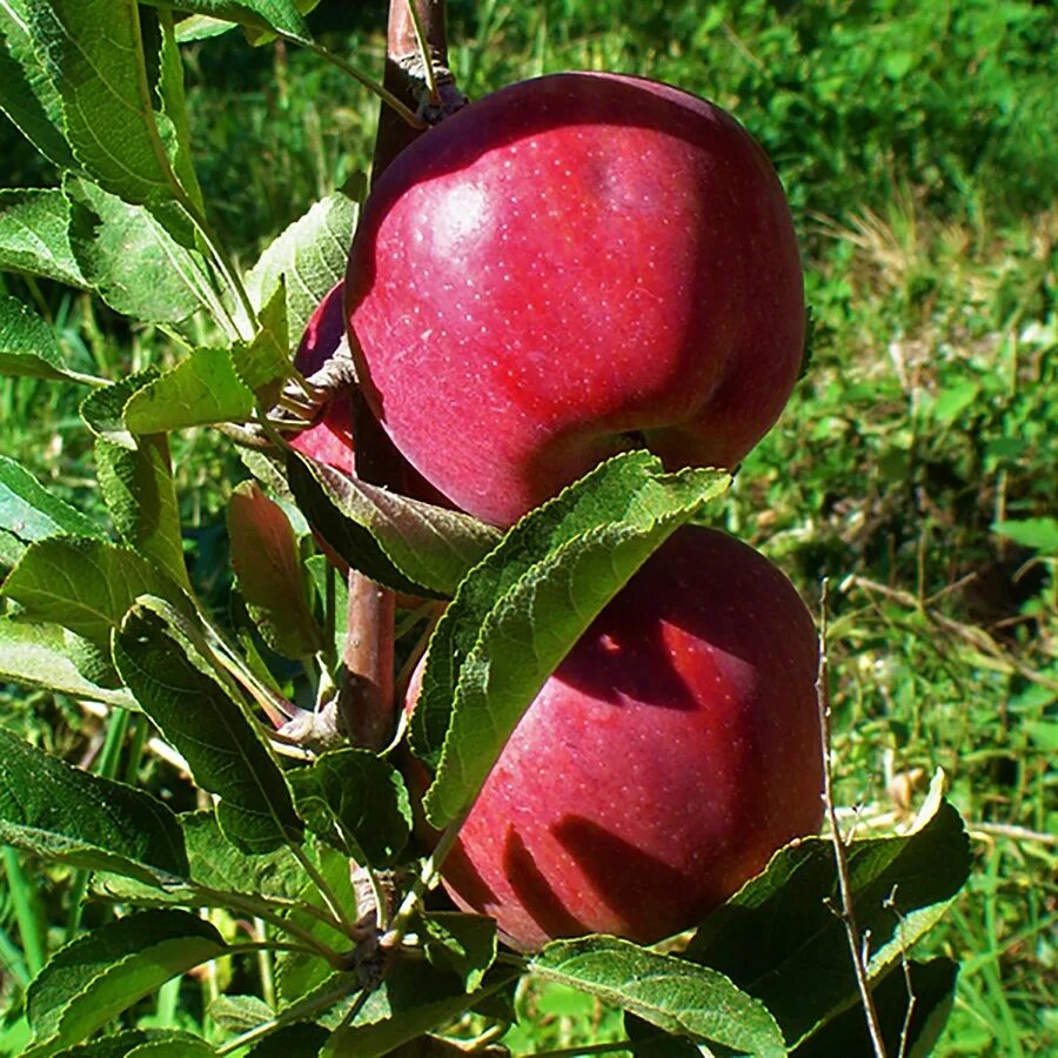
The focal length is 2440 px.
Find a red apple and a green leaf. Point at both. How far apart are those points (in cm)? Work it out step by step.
Red apple: at (576, 288), depth: about 40.8 cm
Green leaf: at (538, 610), depth: about 38.8 cm
Difference across the image: about 5.4 cm
Depth difference = 40.8 - 38.8 = 2.0 cm
Total distance = sqrt(difference across the image^2 + depth difference^2) = sqrt(5.4^2 + 2.0^2) = 5.8 cm
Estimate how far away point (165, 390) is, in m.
0.40
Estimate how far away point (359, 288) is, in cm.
42.9
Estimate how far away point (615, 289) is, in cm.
40.7
